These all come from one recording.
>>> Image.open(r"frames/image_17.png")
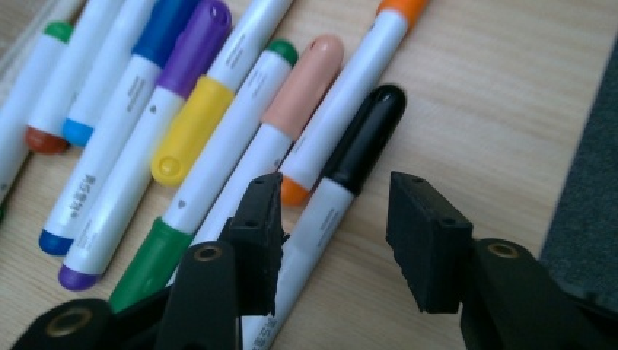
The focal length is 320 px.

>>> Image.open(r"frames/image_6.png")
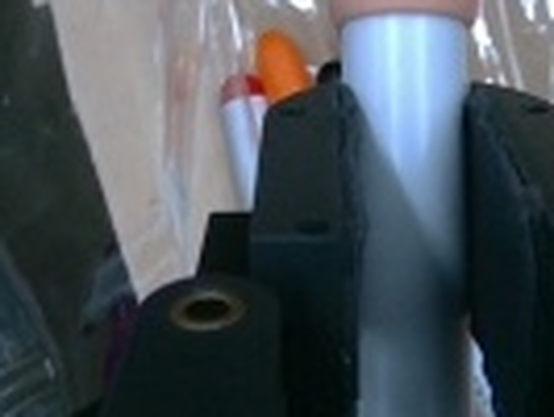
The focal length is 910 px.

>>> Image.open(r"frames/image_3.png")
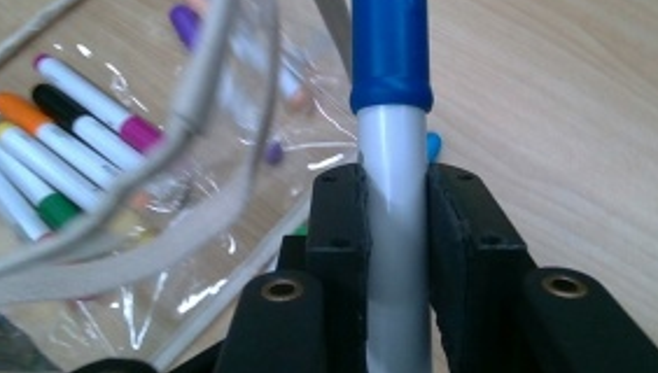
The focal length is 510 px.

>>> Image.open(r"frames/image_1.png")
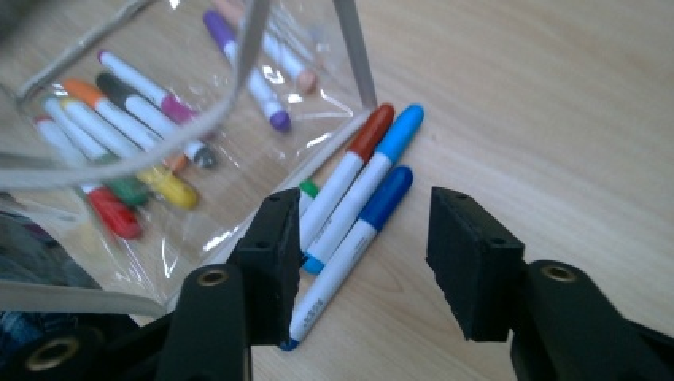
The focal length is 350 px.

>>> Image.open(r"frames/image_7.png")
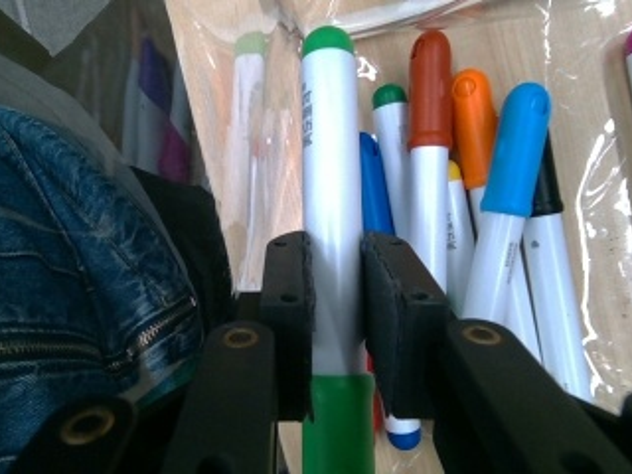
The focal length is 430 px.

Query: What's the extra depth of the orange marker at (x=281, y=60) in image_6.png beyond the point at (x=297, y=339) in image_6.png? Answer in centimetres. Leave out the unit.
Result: 22
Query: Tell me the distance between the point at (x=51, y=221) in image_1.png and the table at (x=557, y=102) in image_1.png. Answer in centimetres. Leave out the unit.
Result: 38
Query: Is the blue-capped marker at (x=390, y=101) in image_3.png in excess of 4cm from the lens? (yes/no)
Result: Yes.
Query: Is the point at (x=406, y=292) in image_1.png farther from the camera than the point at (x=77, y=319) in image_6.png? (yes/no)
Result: No.
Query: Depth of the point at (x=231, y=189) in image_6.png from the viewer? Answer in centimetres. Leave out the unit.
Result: 31
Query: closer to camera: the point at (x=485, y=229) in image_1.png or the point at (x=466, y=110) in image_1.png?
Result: point at (x=485, y=229) in image_1.png
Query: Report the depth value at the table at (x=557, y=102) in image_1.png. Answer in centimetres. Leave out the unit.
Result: 24
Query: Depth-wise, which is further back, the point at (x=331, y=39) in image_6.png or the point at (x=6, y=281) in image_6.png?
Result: point at (x=6, y=281) in image_6.png
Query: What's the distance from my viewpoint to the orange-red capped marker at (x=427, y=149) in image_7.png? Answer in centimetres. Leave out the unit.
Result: 16
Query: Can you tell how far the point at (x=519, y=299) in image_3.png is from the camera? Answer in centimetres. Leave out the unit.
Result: 7
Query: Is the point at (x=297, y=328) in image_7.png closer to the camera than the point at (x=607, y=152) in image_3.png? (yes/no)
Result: Yes.
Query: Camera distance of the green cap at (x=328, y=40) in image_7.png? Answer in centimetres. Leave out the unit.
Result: 11
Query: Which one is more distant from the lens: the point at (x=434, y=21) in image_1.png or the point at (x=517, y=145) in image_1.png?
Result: point at (x=434, y=21) in image_1.png
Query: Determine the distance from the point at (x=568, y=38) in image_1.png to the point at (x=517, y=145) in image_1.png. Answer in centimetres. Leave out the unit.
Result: 10
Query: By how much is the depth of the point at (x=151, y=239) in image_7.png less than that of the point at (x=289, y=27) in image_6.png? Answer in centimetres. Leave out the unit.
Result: 5
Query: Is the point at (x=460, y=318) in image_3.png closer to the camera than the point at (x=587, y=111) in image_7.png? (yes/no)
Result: Yes.
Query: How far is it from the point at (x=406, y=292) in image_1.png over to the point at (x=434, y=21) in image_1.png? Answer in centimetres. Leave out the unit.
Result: 21
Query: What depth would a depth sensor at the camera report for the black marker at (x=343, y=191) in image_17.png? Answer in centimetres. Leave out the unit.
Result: 12
